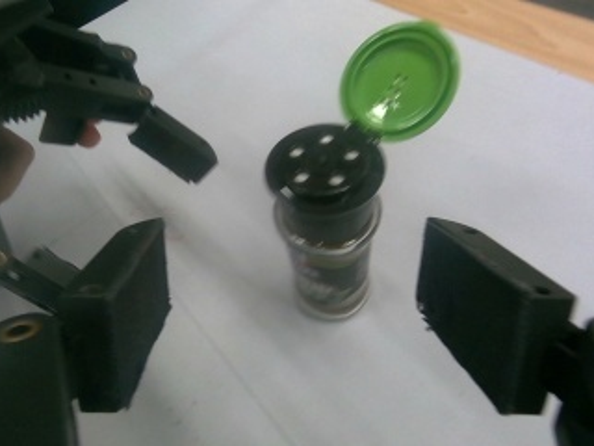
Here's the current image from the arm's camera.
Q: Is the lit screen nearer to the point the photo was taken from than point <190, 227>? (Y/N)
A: Lit screen not found.
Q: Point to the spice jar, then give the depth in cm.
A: <327, 244>, 15.2cm
